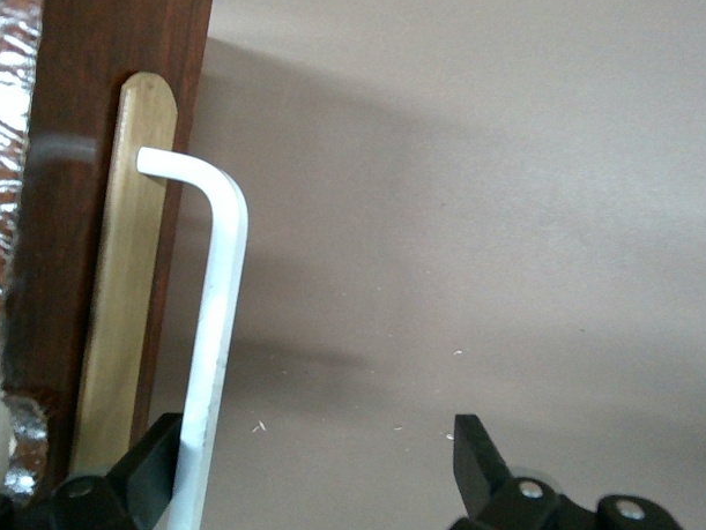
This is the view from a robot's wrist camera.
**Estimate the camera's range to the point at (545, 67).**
10.4 inches

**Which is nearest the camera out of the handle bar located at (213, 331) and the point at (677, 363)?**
the handle bar located at (213, 331)

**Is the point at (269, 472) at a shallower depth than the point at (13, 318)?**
nope

